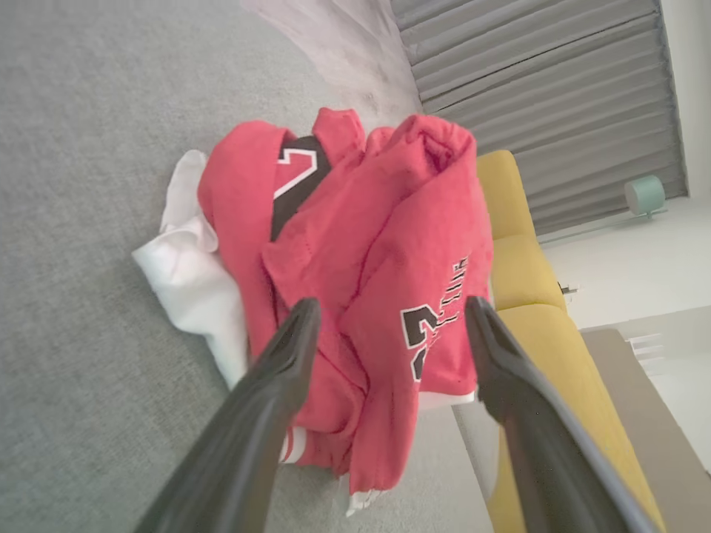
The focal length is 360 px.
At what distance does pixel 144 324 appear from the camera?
153 millimetres

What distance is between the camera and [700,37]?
2546 millimetres

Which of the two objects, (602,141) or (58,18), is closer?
(58,18)

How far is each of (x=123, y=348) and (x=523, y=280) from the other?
196.8 centimetres

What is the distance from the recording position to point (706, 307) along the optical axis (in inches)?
60.41

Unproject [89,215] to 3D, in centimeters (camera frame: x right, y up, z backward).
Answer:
(-10.3, 2.0, -14.9)

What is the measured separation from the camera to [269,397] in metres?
0.073

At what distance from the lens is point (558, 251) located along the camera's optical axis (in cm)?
291.9

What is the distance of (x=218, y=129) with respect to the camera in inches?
9.13

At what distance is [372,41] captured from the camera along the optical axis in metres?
2.252

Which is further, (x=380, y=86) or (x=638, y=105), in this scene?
(x=638, y=105)

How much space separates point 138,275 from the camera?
6.20 inches

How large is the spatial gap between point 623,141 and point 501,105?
3.750 ft

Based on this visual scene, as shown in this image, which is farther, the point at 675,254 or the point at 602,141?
the point at 602,141

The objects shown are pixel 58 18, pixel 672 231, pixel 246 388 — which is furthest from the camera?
pixel 672 231

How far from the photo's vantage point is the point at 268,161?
16.2cm

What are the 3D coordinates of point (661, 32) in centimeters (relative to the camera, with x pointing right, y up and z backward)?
(247.8, 192.1, -266.3)

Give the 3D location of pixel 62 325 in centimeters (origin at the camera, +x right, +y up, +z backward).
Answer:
(-10.1, -2.0, -13.1)

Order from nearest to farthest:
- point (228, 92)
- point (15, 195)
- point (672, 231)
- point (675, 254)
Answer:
point (15, 195) → point (228, 92) → point (675, 254) → point (672, 231)

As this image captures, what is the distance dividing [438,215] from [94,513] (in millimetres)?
160

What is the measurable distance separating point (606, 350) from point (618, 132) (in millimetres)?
2427

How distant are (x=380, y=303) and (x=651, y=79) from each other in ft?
13.029

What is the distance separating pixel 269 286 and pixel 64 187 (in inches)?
3.29
